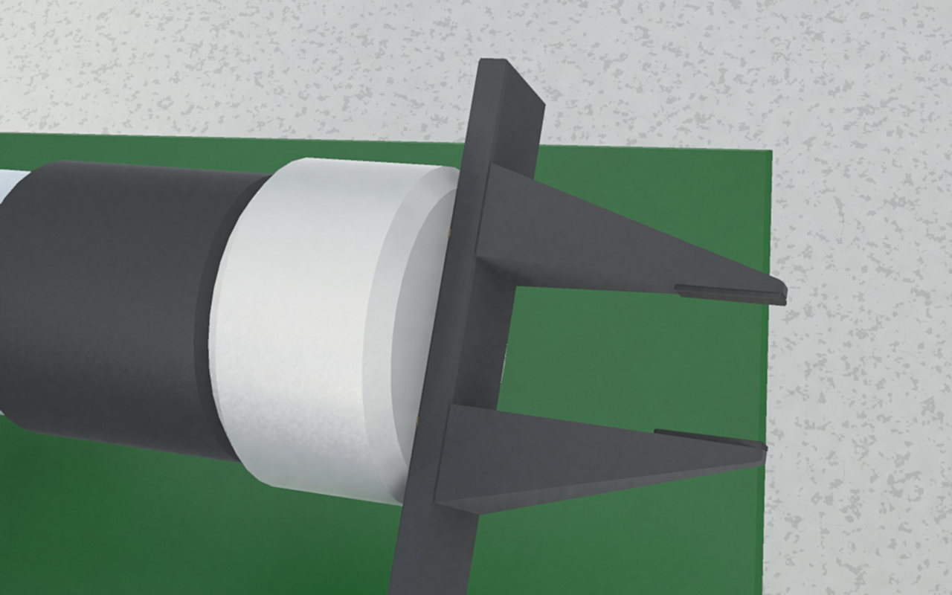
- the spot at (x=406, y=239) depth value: 25 centimetres
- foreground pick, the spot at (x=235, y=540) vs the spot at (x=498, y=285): the spot at (x=498, y=285)
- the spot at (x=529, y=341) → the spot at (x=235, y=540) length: 9 centimetres
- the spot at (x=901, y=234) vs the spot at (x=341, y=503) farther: the spot at (x=901, y=234)
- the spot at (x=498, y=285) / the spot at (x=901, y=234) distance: 116 centimetres
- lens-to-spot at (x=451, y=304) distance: 26 centimetres
